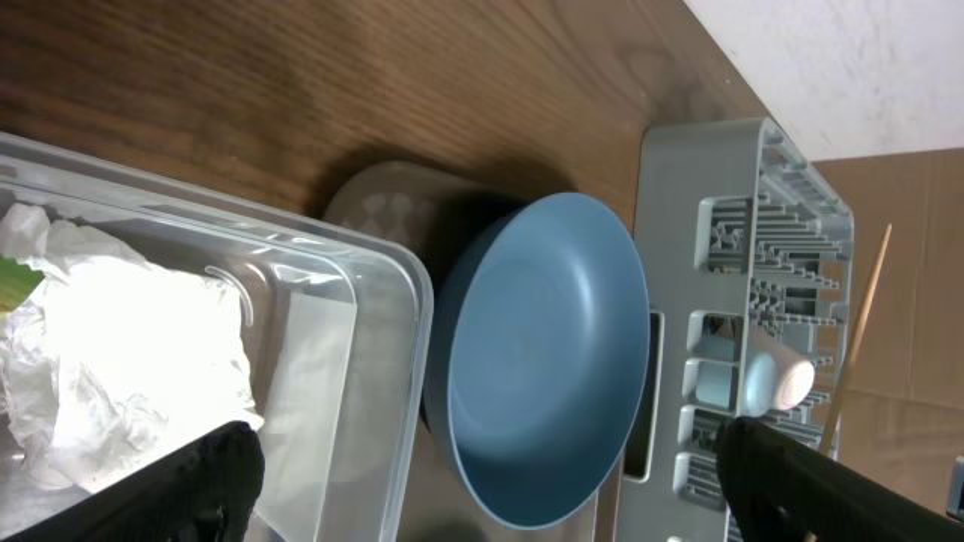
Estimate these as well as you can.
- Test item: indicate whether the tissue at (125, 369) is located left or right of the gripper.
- Left, that's it.
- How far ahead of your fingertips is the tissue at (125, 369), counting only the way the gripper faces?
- The tissue at (125, 369) is 5.8 centimeters ahead.
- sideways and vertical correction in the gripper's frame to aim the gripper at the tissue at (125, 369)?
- Go 11.8 centimeters left and 2.7 centimeters down.
